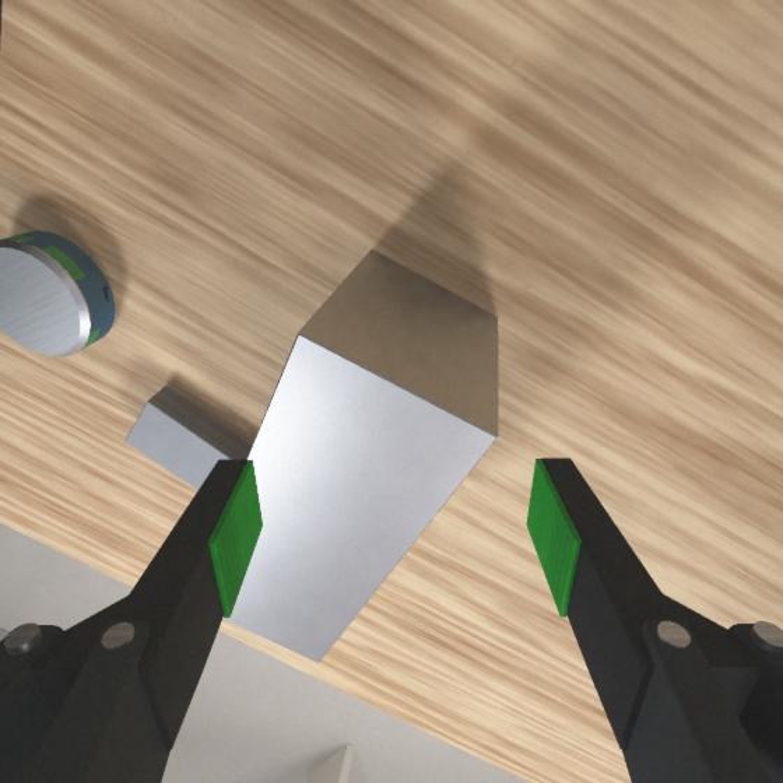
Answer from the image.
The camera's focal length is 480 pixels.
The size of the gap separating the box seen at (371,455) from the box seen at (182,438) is 17 millimeters.
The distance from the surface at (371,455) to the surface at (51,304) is 265 millimeters.
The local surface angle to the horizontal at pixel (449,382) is 90 deg.
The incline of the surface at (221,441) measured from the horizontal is 89 deg.
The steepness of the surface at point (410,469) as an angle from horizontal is 0 deg.
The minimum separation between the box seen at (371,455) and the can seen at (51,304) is 151 millimeters.
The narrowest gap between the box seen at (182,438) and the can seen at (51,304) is 57 millimeters.
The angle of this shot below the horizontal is 58 deg.
